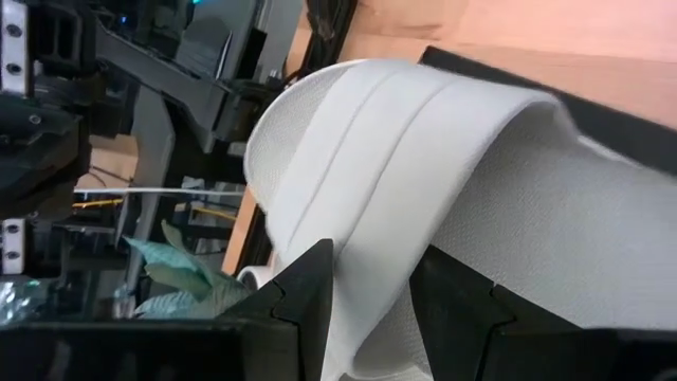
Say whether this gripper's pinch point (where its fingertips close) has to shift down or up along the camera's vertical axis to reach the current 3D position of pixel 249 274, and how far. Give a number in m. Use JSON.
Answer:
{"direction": "down", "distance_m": 0.104}

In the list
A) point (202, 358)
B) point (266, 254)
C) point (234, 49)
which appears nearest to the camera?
point (202, 358)

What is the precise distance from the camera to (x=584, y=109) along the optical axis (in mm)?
268

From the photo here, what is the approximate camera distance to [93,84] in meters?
0.250

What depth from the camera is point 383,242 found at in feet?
0.333

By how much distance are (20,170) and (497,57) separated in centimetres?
37.6

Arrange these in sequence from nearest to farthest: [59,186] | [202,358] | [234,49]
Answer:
[202,358], [59,186], [234,49]

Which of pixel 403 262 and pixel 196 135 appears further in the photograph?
pixel 196 135

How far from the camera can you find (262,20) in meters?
0.777

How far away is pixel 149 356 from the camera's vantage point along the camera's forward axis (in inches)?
1.41

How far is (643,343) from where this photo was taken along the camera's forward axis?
35 millimetres

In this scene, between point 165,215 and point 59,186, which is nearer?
point 59,186

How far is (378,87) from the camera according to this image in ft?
0.396

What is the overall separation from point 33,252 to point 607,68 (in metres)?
0.440

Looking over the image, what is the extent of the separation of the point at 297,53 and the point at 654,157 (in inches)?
21.48

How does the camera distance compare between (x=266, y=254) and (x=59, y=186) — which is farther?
(x=266, y=254)

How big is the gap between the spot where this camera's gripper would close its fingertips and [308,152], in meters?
0.049

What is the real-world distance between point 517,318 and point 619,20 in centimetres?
30.9

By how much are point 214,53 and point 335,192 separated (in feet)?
2.726

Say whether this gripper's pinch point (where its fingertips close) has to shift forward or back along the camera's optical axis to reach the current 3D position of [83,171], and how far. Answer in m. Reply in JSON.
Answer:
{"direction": "forward", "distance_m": 0.116}

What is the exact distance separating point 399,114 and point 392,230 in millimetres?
37

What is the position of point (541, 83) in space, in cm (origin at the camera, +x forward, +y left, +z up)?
(29.7, -17.4, 9.7)

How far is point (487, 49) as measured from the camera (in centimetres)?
34.2

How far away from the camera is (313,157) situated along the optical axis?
0.434 feet

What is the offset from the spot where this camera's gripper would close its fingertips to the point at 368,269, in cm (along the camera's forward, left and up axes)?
(-0.6, 0.2, -0.4)

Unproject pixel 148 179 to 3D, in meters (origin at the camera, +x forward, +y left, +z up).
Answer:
(0.894, 0.507, 0.037)

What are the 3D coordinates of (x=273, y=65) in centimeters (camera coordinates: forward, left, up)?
(73.7, 14.7, 27.7)
